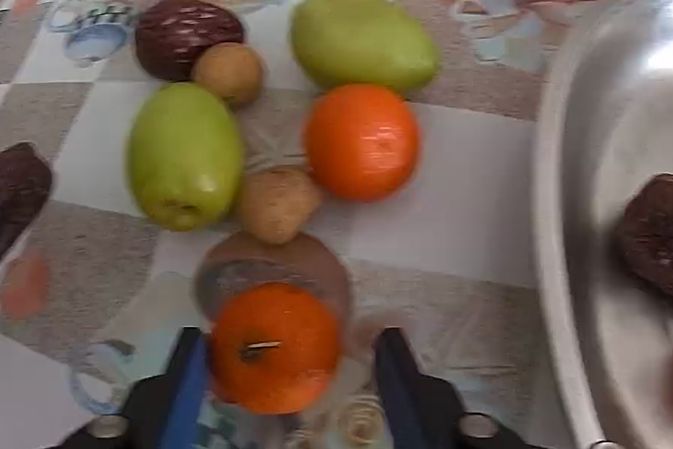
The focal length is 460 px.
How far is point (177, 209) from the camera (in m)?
0.135
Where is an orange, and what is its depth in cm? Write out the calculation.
Position in the image: (361, 131)
Edge pixels: (361, 84), (361, 200)
Size in the image = 200 - 84 = 116 px
Actual size ≈ 3.4 cm
Depth = focal length * actual size / size in the image = 460 * 3.4 / 116 = 13.5 cm
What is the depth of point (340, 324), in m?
0.138
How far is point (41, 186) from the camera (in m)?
0.138
